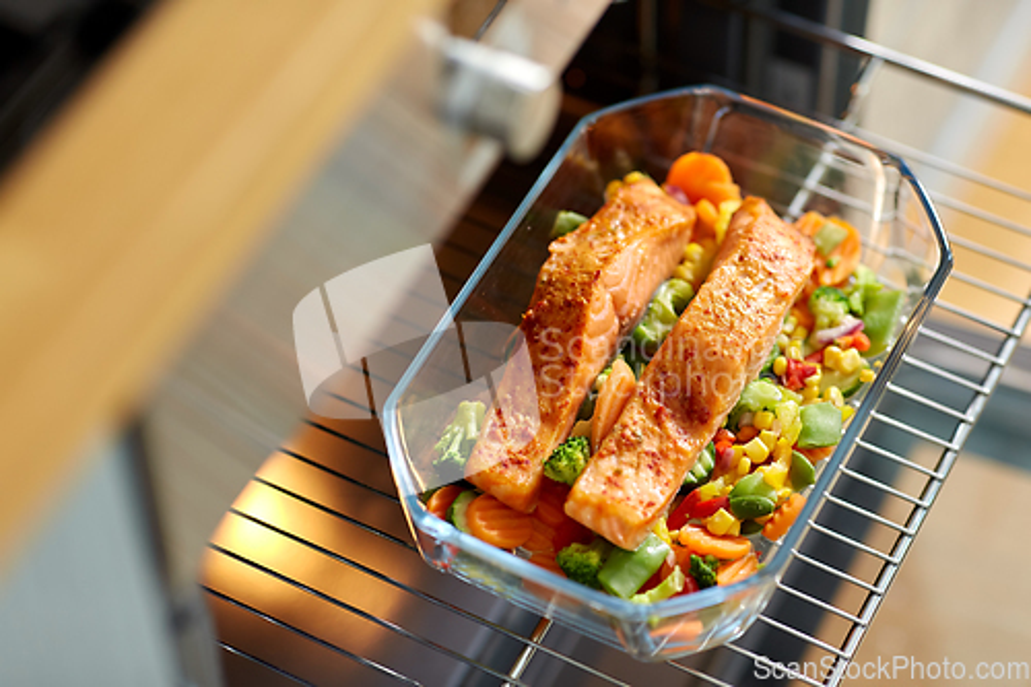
the carrot slice near 611,401 max extent: 1.4 in
the grilled salmon piece near 693,376 max extent: 5.5 in
the diced red pepper near 695,510 max extent: 1.0 in
straight-line distance the broccoli floret near 460,434 to the grilled salmon piece near 693,376: 3.7 in
the glass baking dish near 512,277_width: 6.7 in
